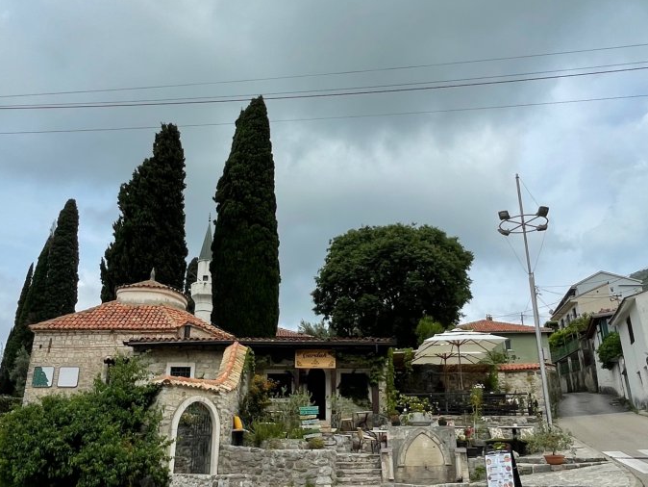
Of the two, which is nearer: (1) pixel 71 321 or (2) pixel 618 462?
(2) pixel 618 462

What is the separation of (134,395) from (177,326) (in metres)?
8.16

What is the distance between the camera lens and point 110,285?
3116cm

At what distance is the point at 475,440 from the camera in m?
16.2

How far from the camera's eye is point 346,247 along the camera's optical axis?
37.0 m

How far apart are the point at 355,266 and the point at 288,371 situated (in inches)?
588

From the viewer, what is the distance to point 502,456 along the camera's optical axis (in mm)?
11950

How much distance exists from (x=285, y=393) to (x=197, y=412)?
6.33m

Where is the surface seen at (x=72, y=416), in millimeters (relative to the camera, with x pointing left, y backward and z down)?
(5576, -11934, 3828)

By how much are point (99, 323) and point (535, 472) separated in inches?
633

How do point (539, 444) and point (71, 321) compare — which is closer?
point (539, 444)

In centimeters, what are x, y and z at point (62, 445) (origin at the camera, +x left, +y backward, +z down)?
(550, -1134, 424)

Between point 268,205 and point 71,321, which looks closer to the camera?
point 71,321

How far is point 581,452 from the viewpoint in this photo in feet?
52.4

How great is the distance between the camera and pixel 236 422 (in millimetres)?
15754

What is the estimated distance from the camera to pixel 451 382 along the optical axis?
24041 millimetres

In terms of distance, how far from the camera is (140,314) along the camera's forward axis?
22.6 m

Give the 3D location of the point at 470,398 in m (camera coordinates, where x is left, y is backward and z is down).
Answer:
(-5.23, -19.82, 5.58)

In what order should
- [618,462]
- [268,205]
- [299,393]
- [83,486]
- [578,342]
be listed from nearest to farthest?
[83,486], [618,462], [299,393], [268,205], [578,342]

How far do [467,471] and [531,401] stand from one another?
8066 millimetres

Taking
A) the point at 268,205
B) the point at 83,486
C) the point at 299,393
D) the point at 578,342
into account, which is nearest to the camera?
the point at 83,486

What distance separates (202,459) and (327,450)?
129 inches

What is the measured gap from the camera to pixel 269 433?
1595cm
